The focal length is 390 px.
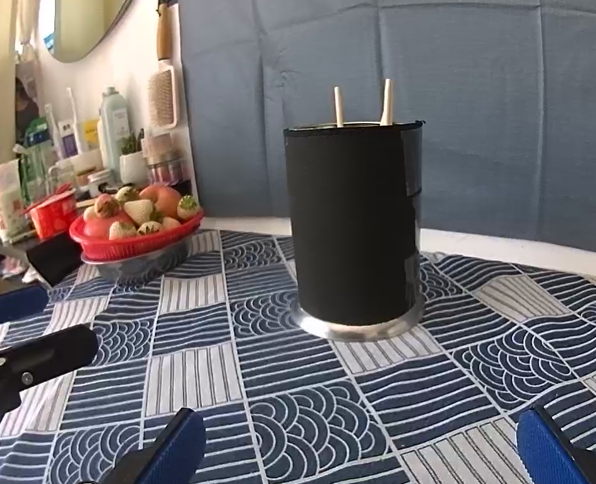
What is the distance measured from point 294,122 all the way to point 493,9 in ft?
1.049

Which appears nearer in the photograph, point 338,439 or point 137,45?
point 338,439

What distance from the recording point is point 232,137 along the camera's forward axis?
2.071ft

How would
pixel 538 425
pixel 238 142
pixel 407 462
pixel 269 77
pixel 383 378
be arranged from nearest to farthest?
pixel 538 425, pixel 407 462, pixel 383 378, pixel 269 77, pixel 238 142

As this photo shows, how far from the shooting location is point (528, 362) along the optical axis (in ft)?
0.760

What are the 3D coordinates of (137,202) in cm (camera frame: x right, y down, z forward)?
(-19.2, -5.1, 43.7)

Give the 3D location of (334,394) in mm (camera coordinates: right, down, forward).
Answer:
(22, 97, 236)

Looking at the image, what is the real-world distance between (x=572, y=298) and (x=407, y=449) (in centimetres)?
24.6

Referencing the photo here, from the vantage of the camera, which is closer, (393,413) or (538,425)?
(538,425)

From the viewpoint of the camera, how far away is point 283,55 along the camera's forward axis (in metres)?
0.532

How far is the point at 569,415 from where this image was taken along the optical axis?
6.91 inches

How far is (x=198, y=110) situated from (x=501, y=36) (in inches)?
19.53

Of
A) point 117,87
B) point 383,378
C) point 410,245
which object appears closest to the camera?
point 383,378

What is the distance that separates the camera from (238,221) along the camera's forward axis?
0.677m

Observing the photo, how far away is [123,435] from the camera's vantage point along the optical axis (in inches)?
8.38

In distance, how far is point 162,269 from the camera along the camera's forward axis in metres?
0.451

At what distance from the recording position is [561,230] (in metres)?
0.402

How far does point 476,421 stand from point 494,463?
33 millimetres

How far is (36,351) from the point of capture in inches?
4.97

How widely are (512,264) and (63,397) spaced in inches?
17.75

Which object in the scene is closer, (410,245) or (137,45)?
(410,245)

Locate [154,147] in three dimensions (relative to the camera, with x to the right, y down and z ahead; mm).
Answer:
(-266, -179, 669)

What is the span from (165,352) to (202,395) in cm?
7.3
